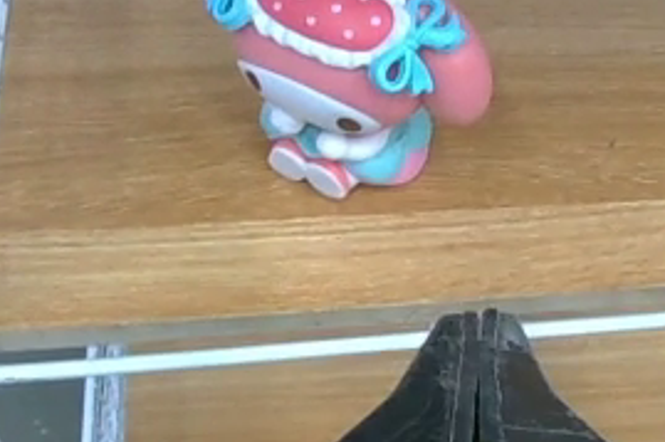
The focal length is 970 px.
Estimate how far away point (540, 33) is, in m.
0.244
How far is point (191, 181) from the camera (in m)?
0.204
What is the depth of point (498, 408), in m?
0.103
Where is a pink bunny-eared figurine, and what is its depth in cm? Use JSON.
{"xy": [357, 53], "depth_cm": 16.8}
